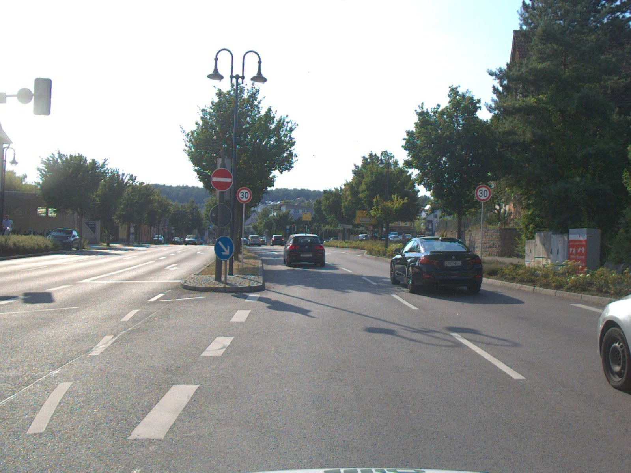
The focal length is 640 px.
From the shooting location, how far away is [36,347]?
8.38 meters

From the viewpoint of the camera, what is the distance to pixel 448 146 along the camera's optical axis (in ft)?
82.1

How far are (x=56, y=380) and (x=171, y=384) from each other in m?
1.14

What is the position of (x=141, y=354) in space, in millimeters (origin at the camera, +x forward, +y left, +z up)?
(7957, 2140, -1382)

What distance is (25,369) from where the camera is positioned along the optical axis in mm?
7040

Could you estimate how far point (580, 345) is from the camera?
28.3 ft

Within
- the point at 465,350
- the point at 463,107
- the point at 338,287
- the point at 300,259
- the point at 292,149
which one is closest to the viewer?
the point at 465,350

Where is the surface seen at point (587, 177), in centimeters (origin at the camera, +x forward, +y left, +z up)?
(2284, -991, 204)

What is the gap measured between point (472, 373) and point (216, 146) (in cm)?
2235

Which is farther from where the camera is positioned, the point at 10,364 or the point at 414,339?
the point at 414,339

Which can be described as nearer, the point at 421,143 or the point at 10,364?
the point at 10,364

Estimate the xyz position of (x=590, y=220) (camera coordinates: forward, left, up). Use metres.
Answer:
(21.85, -9.59, 0.54)

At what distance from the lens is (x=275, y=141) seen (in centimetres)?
2871

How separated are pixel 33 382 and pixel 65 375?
1.26ft

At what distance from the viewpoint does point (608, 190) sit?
2252 centimetres

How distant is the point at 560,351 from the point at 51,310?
29.9 feet

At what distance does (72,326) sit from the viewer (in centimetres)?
1017

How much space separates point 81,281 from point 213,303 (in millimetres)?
7391

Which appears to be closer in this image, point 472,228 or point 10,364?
point 10,364

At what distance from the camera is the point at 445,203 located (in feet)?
86.2

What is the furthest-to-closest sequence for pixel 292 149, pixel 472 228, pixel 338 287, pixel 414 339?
pixel 472 228 → pixel 292 149 → pixel 338 287 → pixel 414 339

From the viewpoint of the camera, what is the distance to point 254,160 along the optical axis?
2826cm

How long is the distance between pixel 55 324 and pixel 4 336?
113cm
